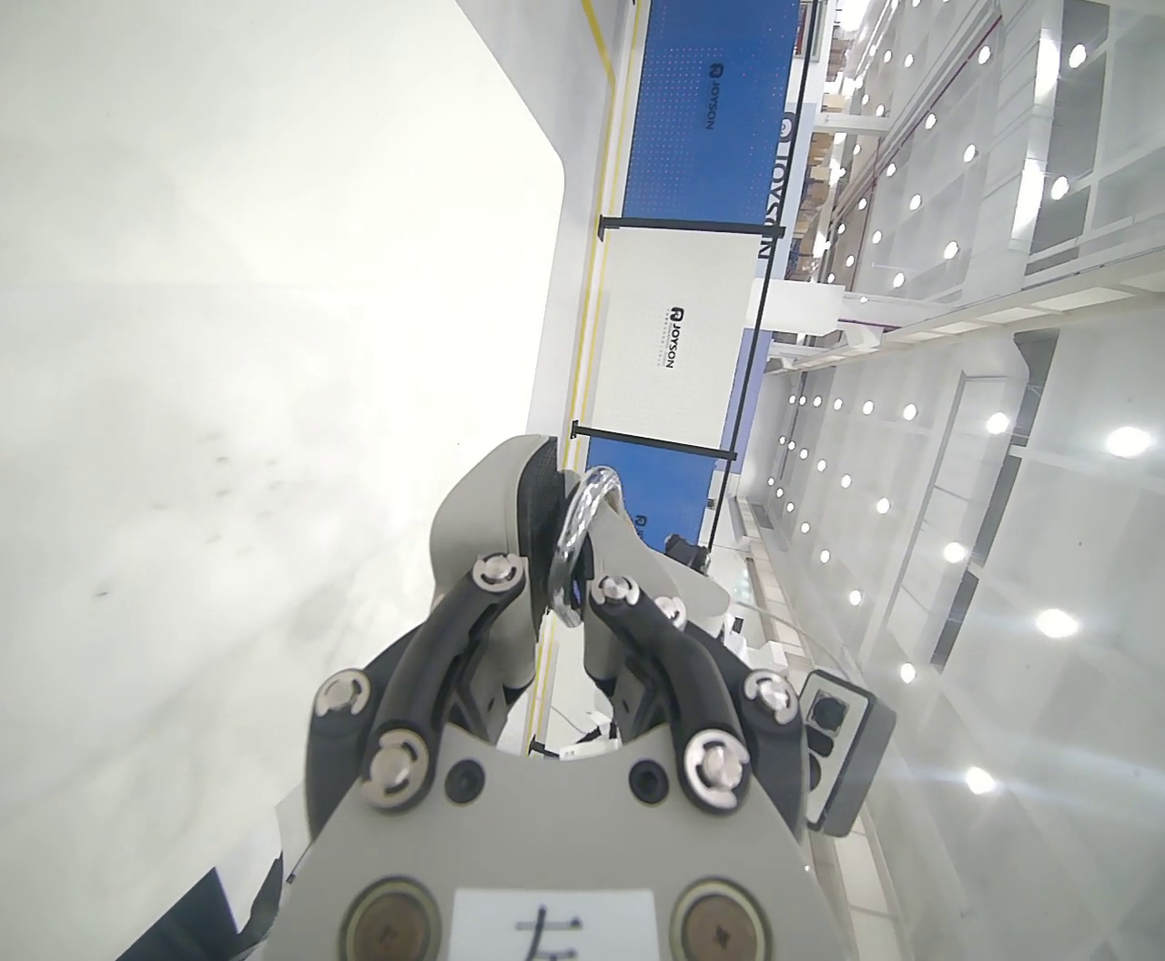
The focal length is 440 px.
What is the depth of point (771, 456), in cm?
1099.0
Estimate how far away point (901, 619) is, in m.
8.417
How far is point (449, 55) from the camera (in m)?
0.286
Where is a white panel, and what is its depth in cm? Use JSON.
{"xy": [676, 343], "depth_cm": 293.6}
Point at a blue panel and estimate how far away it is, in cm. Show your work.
Position in the image: (704, 107)
Edge pixels: (637, 99), (780, 119)
Span in the image = sqrt((780 - 637)**2 + (119 - 99)**2) = 144 px
Physical span ~ 87.3 cm
Depth = focal length * physical span / span in the image = 440 * 87.3 / 144 = 266.8 cm
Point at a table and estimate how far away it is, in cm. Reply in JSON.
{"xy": [271, 271], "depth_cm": 21.6}
